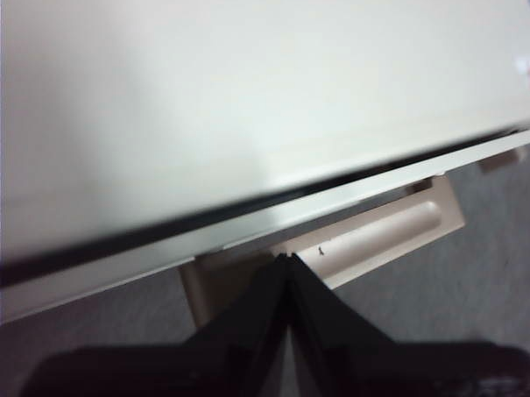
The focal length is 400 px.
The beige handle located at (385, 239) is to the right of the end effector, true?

Yes.

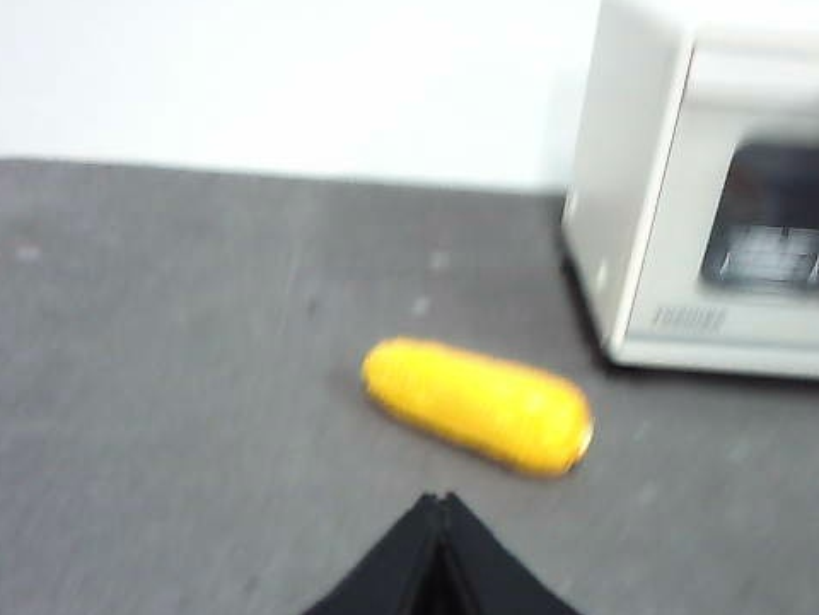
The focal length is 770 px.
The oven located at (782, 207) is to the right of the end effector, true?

Yes.

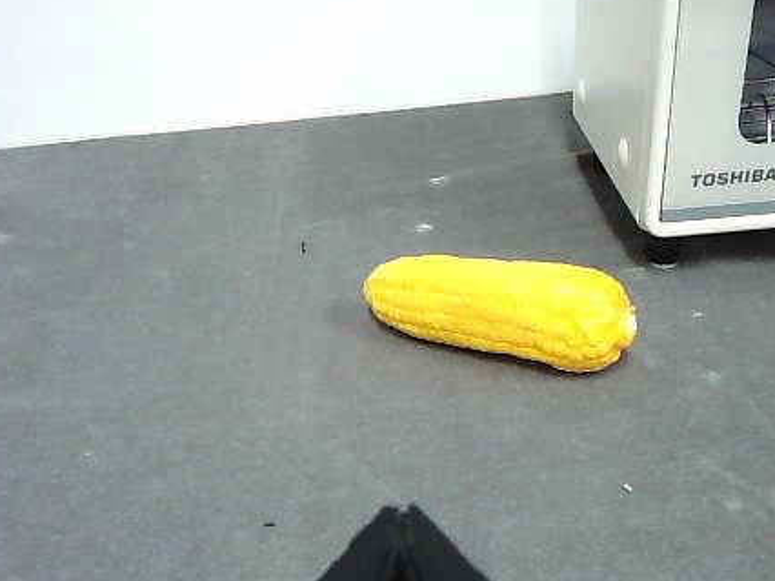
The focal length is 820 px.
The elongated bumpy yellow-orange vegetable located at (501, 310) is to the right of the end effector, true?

Yes.

